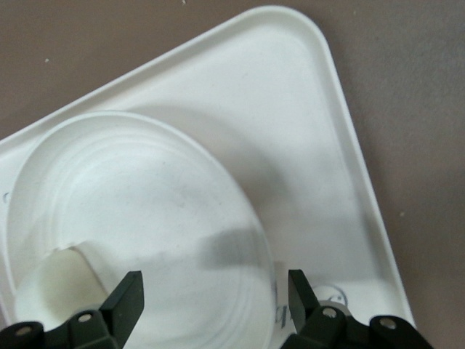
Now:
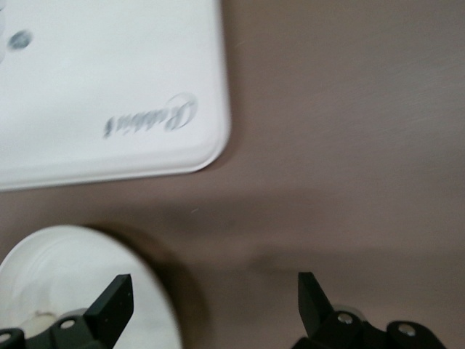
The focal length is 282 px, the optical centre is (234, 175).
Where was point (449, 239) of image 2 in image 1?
out of view
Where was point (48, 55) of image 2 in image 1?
[125, 247]
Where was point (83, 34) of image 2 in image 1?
[168, 220]
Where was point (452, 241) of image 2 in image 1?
out of view
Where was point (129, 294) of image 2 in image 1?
on the gripper
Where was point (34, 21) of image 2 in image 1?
[98, 205]
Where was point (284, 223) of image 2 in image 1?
out of view
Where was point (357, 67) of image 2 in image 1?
out of view
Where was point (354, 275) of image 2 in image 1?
out of view
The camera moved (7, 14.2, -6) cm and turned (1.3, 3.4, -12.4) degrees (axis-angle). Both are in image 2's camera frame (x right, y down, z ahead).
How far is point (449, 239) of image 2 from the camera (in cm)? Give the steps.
Same point in image 1: out of view, so can't triangulate
Depth by eye ~ 17.6 cm
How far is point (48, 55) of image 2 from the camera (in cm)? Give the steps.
Same point in image 1: (125, 247)
Lens distortion: small
Corrected for the turn = (125, 247) rotated by (-1.3, -3.4, 12.4) degrees = (91, 228)
Parallax in y = 228 - 55 = 173 px
Pixels from centre = 228 - 175 = 53 px
Depth = (focal length * move down - pixels from centre * move ahead) / parallax = (282 * 14.2 - 53 * (-6)) / 173 = (4004.4 - (-318)) / 173 = 4322.4 / 173 = 25.0 cm
